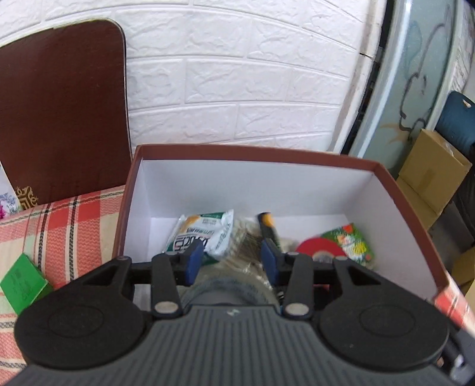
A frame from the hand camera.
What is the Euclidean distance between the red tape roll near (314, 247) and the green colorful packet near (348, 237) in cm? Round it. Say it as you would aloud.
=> seven centimetres
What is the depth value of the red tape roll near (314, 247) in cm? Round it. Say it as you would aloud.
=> twenty-two centimetres
